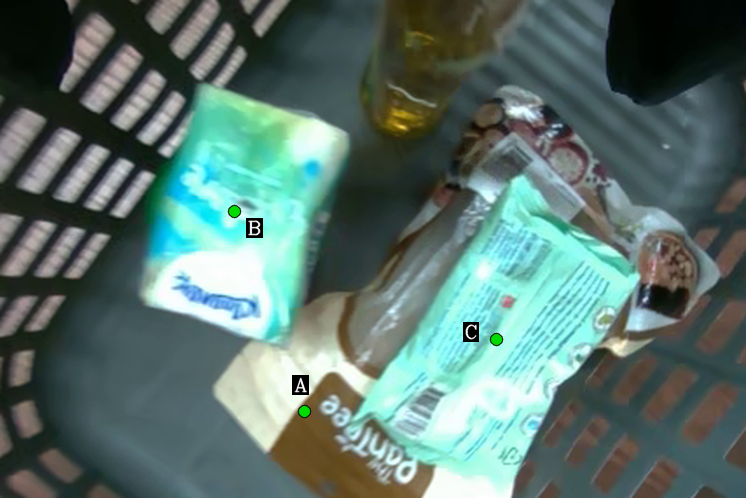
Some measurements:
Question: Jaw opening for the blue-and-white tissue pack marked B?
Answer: roughly 55 mm

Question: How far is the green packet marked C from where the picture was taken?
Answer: roughly 238 mm

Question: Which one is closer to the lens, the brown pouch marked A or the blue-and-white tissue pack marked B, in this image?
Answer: the blue-and-white tissue pack

